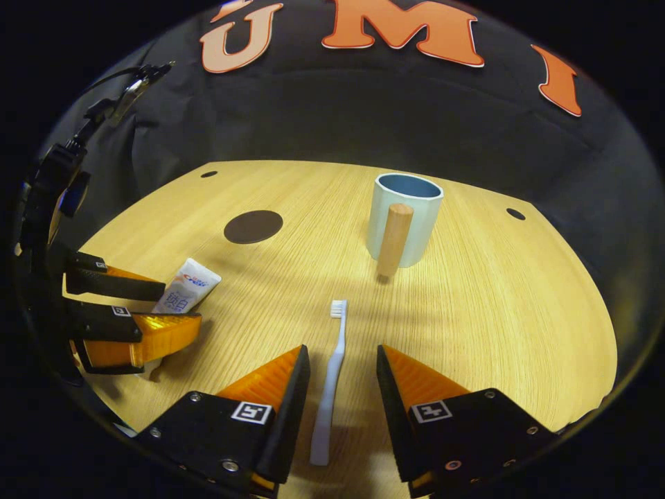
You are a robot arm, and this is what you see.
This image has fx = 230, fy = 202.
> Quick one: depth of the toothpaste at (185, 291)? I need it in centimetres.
19.4
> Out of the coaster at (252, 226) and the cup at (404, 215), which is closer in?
cup
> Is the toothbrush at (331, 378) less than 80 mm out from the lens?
Nope.
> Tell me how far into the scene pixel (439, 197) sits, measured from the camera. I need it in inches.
7.8
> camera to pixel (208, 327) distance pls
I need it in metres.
0.182
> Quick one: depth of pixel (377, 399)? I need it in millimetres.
132
